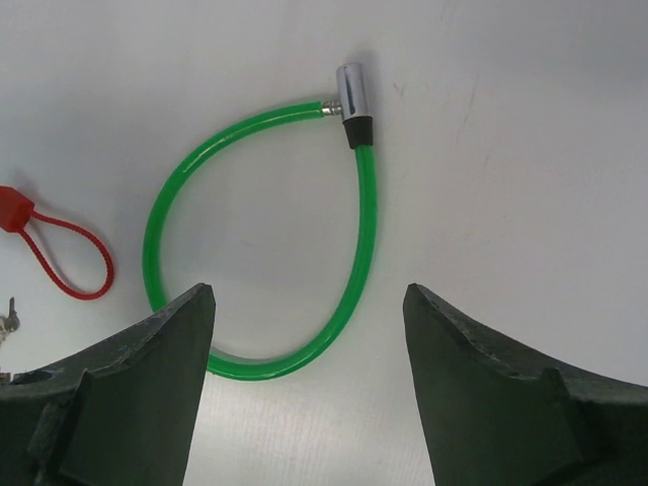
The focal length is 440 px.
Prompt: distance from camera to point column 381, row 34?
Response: I'd estimate 31.9 cm.

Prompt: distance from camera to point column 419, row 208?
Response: I'd estimate 31.6 cm.

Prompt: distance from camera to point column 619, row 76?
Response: I'd estimate 28.4 cm.

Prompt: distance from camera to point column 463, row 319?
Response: I'd estimate 10.9 cm.

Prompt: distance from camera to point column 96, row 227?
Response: I'd estimate 38.4 cm.

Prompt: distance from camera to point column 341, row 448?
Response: I'd estimate 33.5 cm.

